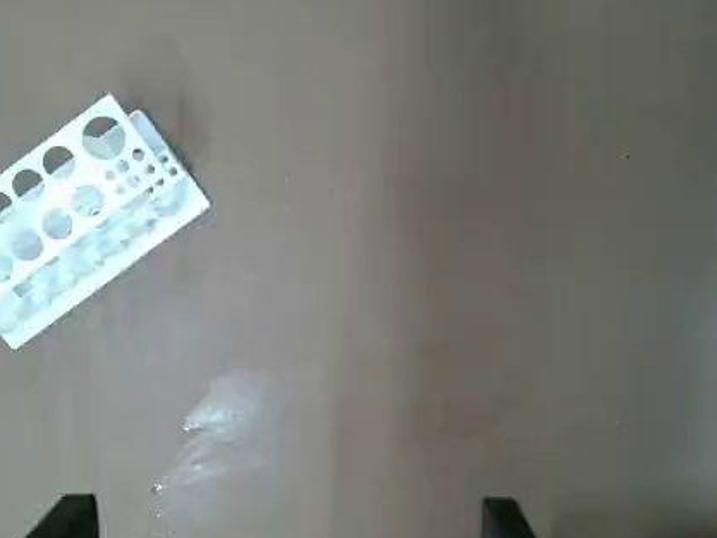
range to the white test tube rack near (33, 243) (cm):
47.7
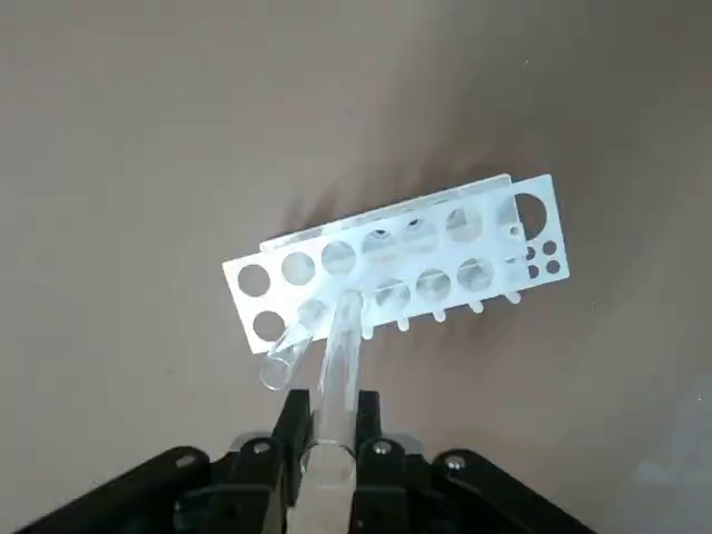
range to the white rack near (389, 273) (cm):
28.8
